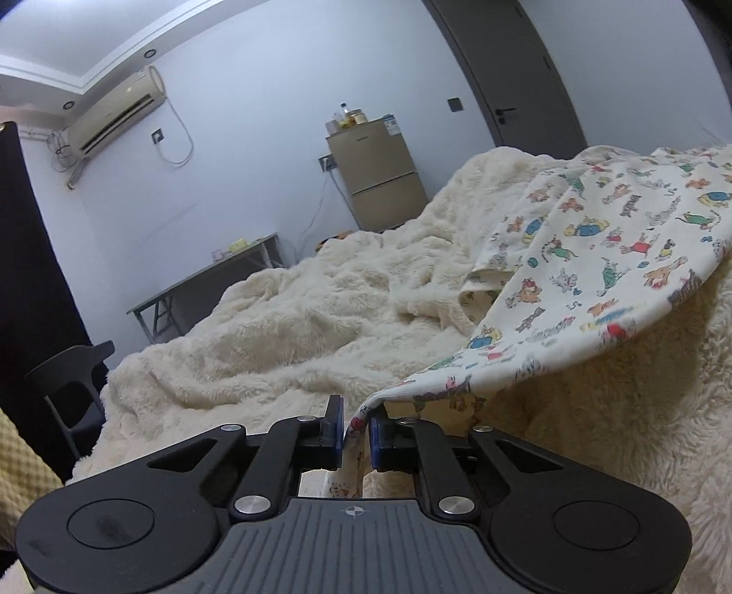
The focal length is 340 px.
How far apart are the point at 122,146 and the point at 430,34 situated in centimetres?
236.1

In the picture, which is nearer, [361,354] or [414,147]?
[361,354]

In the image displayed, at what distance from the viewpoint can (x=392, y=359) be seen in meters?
0.391

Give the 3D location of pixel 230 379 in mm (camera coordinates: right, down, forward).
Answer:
(-196, 83, 519)

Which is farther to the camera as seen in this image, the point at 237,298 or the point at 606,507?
the point at 237,298

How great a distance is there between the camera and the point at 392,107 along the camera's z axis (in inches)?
75.11

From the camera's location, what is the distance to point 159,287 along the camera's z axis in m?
2.230

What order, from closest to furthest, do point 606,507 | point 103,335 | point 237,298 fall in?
point 606,507 → point 237,298 → point 103,335

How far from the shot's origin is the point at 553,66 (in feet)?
5.735

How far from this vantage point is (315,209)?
2.111 m

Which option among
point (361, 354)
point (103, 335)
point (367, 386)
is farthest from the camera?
point (103, 335)

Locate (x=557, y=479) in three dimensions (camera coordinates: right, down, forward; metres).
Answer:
(0.047, 0.035, 0.064)

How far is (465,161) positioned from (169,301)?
2234 millimetres

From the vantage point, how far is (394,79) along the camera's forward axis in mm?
1842

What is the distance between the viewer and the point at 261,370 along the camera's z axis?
568 millimetres

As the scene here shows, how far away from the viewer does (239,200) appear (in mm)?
2078

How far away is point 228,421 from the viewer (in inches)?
16.88

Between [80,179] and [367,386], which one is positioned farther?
[80,179]

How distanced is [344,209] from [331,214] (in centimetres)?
8.8

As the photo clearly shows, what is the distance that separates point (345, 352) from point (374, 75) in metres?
2.152

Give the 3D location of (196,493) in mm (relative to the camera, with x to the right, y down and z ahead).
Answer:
(-33, 35, 61)

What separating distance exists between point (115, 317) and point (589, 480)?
265.7cm

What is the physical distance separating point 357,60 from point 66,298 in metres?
2.380
